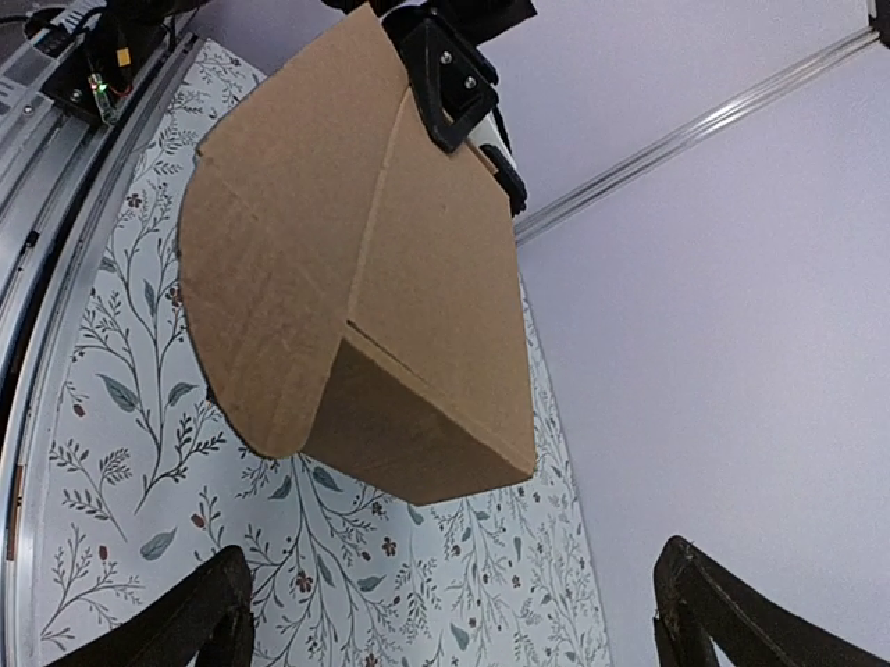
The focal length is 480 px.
Is the robot's tool lined up with the cardboard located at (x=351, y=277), allowing 2.5 centimeters of error? (yes/no) No
Camera-to-cardboard range? 10.7 centimeters
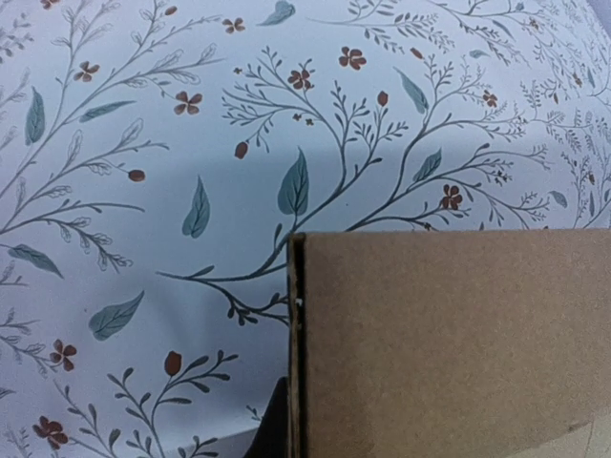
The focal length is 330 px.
Camera-to-plain brown thin cardboard box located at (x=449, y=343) range? 5.3 centimeters
